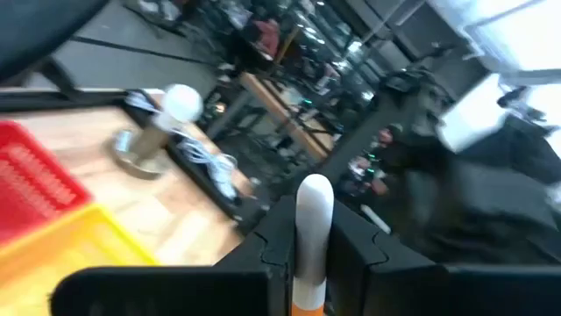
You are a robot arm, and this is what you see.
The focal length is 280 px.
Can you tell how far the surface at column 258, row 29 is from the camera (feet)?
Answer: about 12.9 feet
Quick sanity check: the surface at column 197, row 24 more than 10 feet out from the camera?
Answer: yes
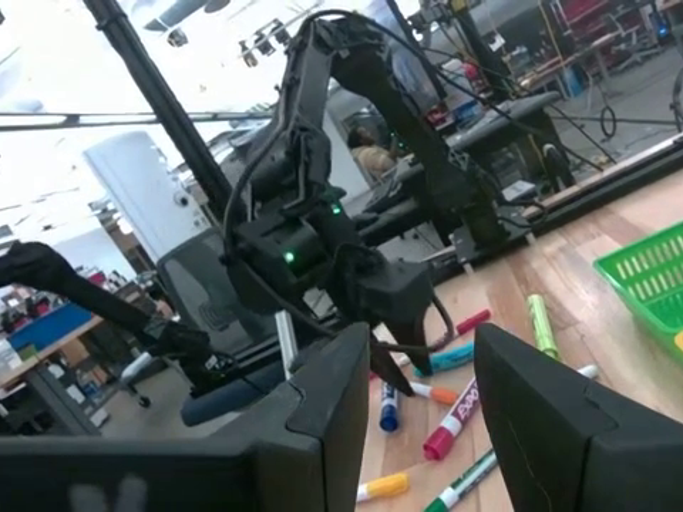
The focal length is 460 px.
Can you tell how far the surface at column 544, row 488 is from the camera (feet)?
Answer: about 0.2 feet
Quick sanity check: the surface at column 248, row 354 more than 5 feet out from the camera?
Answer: no
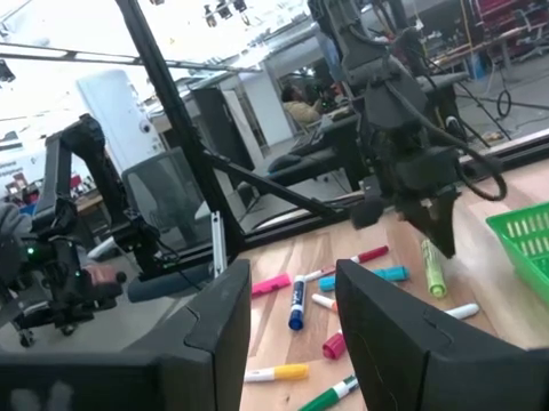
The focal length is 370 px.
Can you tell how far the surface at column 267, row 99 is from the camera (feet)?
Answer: about 14.3 feet
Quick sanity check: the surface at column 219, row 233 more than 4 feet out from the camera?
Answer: no
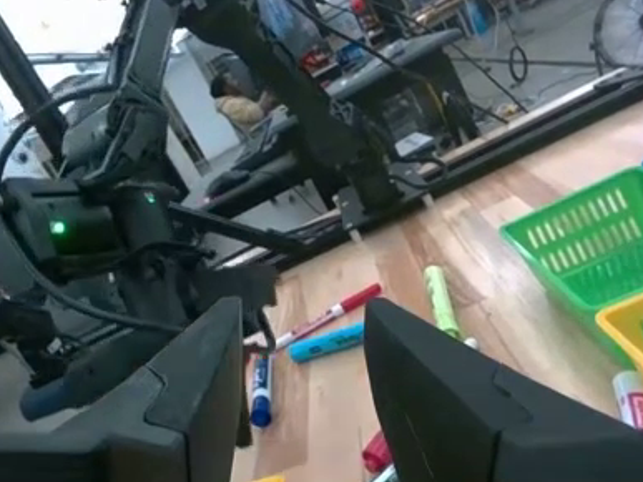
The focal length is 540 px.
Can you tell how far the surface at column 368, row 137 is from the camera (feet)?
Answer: about 2.4 feet
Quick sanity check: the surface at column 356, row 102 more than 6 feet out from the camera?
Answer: no
